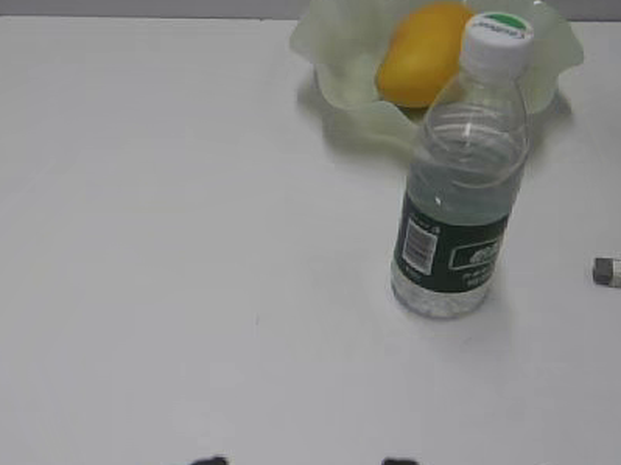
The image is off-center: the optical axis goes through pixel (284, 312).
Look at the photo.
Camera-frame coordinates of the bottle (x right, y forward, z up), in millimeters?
(90, 378, 69)
